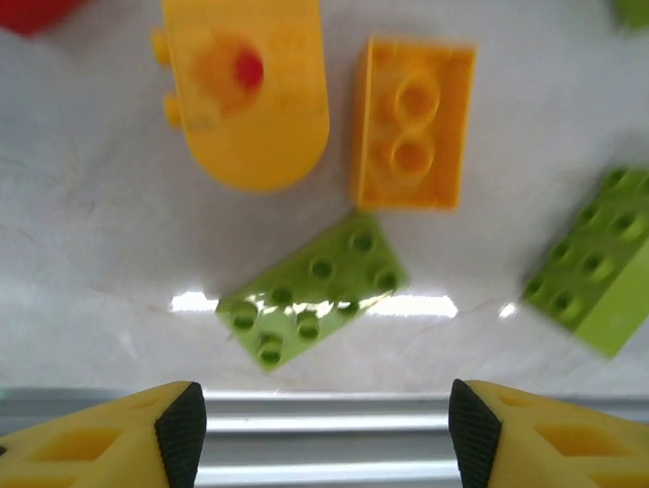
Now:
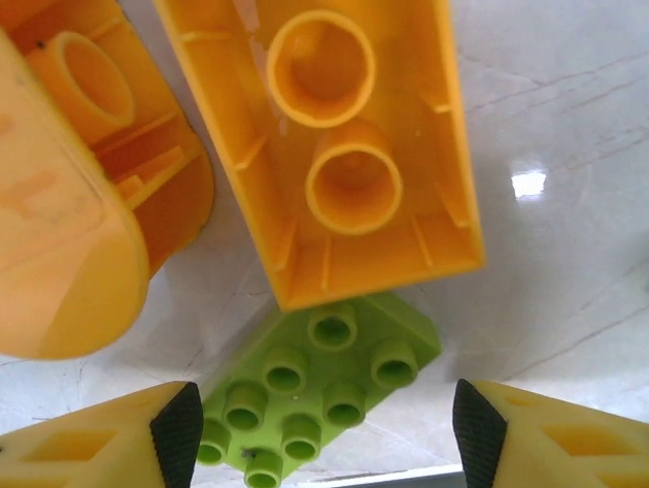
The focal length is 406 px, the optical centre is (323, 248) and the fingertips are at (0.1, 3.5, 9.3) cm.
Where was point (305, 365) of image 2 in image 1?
[337, 266]
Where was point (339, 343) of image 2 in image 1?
[362, 254]
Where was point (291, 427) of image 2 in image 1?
[304, 319]
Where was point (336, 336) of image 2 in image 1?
[362, 250]
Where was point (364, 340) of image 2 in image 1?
[374, 258]
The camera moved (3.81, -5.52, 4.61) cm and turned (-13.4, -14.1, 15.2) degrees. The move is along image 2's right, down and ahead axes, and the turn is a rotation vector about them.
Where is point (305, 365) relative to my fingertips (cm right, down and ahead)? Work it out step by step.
Same point in image 1: (337, 266)
Lens distortion: small
With the camera's turn undone = (337, 266) rotated by (13.4, 14.1, -15.2) degrees = (432, 151)
Disparity in y = 151 - 365 = -214 px
Pixels from centre = 151 - 248 = -97 px
Depth = (focal length · move down - pixels from centre · move ahead) / disparity = (406 · (-5.52) - (-97) · 4.61) / (-214) = (-2241.12 - (-447.17)) / (-214) = -1793.95 / (-214) = 8.4 cm
Right of the camera = (x - centre x) · depth / focal length = (305 - 323) · 8.4 / 406 = -0.4 cm
Down from the camera = (y - centre y) · depth / focal length = (365 - 248) · 8.4 / 406 = 2.4 cm
From the fingertips = (right, down, depth) - fingertips = (-0.4, 2.4, 8.4) - (0.1, 3.5, 9.3) = (-0.5, -1.1, -0.9) cm
Would closing now pinch that exact spot? maybe
